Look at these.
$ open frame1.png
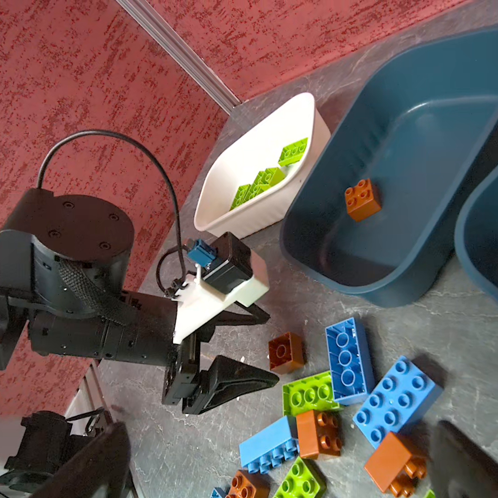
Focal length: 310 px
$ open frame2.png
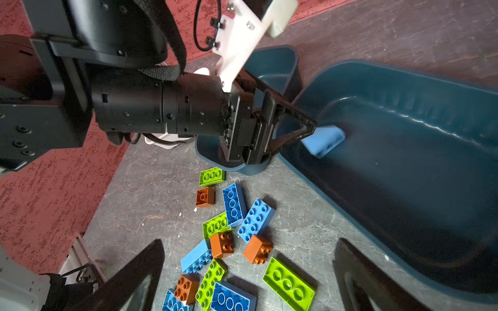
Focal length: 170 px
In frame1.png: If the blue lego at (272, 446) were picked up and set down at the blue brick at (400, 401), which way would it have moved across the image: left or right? right
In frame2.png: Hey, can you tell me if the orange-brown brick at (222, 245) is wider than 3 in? No.
